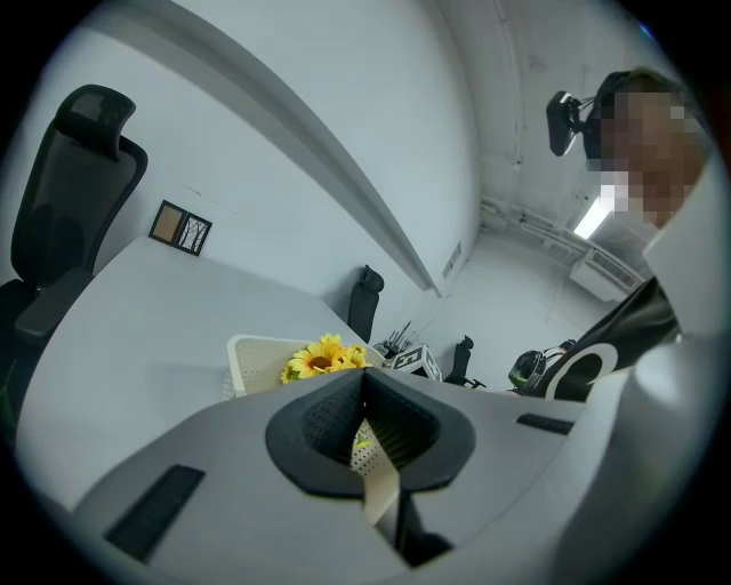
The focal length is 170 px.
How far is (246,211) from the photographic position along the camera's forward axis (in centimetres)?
60.4

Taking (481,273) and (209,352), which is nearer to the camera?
(209,352)

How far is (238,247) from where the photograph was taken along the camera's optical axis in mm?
650

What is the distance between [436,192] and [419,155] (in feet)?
1.291

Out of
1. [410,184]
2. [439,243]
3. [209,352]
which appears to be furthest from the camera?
[439,243]

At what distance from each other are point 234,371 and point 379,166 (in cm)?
96.1

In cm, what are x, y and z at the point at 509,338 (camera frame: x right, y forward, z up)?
(217.9, 210.0, -75.2)

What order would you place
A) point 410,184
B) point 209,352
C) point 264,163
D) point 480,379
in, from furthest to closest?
1. point 480,379
2. point 410,184
3. point 264,163
4. point 209,352

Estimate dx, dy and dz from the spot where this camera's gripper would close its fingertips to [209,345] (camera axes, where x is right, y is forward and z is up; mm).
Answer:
(-330, 166, -64)

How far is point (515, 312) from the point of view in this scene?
214.4 centimetres

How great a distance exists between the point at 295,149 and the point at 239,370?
0.833 m

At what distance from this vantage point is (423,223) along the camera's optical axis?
51.01 inches

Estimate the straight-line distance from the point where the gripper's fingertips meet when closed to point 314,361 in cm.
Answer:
19.3

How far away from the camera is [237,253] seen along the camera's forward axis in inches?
25.92

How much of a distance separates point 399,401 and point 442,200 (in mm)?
1651

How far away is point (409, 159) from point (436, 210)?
604 millimetres

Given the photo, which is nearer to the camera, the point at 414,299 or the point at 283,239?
the point at 283,239

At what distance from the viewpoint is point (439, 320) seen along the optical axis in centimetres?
274.5

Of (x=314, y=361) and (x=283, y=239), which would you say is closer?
(x=314, y=361)

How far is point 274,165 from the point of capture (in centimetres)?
57.7

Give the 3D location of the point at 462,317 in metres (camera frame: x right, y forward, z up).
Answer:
(1.571, 2.571, -0.458)

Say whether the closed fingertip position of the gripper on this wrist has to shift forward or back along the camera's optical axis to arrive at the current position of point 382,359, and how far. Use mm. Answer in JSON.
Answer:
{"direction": "forward", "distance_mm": 301}

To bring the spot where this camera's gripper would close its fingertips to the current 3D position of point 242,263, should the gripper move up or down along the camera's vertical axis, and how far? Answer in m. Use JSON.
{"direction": "up", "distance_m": 0.172}

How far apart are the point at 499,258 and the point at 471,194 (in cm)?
136.6

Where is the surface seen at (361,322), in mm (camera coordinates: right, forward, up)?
(-28, 1251, -249)

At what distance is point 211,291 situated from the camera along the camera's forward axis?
0.427 m

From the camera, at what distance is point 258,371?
0.229m
